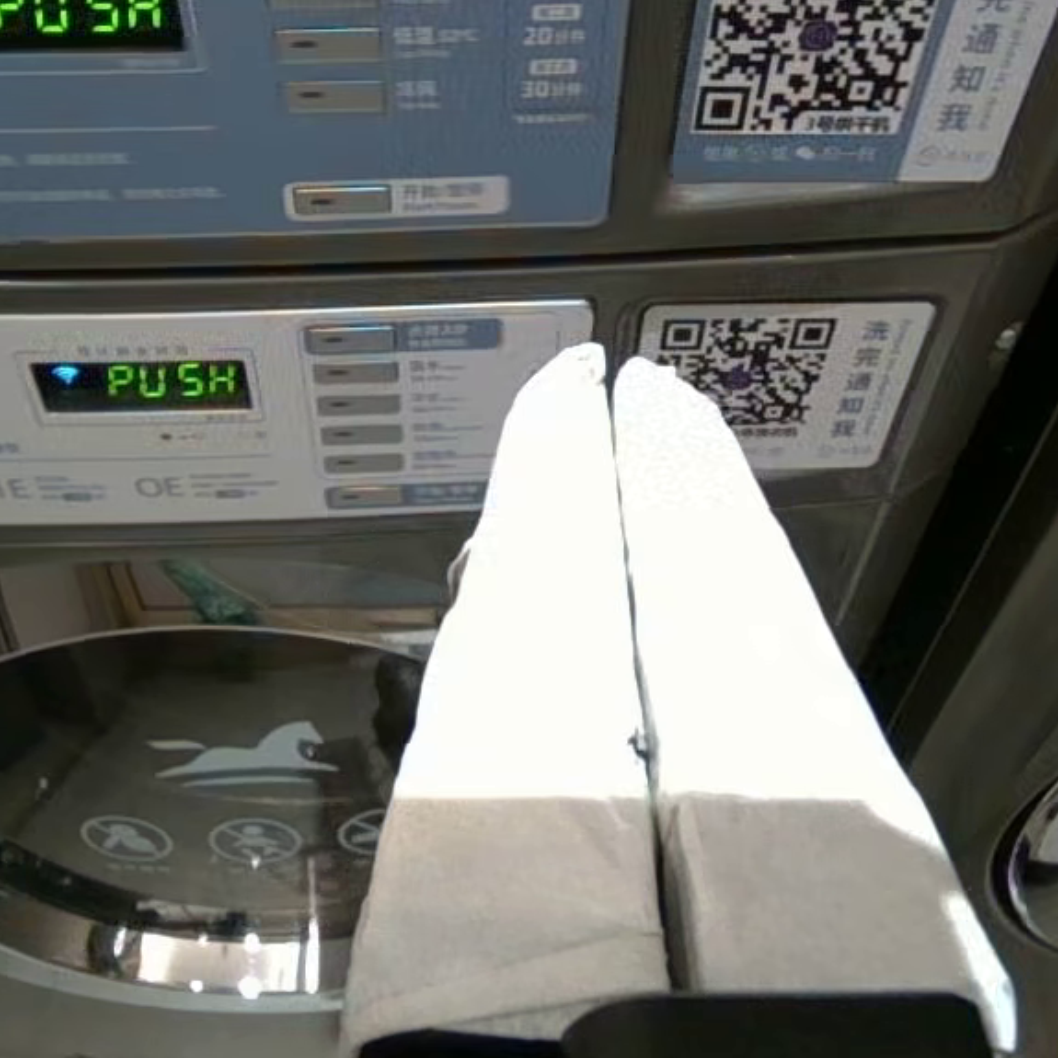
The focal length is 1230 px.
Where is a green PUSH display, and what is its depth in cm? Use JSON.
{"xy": [175, 381], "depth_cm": 40.8}
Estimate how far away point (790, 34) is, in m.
0.328
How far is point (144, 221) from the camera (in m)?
0.353
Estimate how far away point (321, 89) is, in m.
0.323
